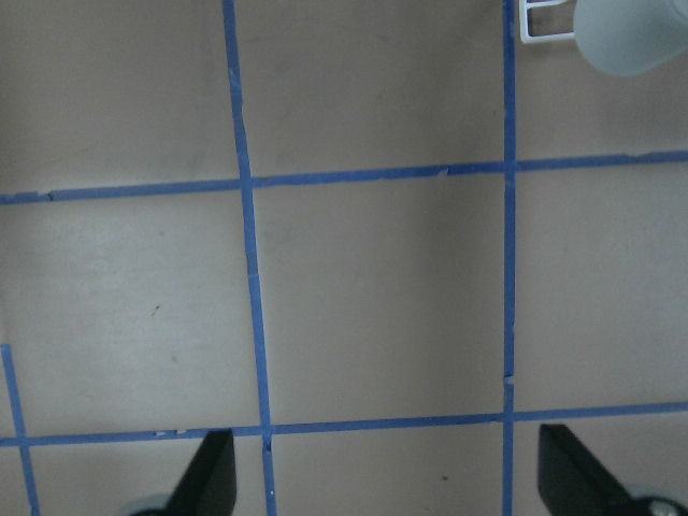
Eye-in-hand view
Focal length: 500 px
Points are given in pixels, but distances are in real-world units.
The spot at pixel (610, 339) to the spot at pixel (654, 263), how far? A rough figure will do. Write numbers in words.

Eight centimetres.

Distance from camera: which is greater, the spot at pixel (649, 489) or the spot at pixel (577, 75)?

The spot at pixel (649, 489).

Distance of the spot at pixel (610, 339) from the lens? A rough figure will do. Write numbers in words.

Forty-seven centimetres.

what is distance of the spot at pixel (654, 263) to the camera
A rough figure will do. Write numbers in words.

Forty-six centimetres.

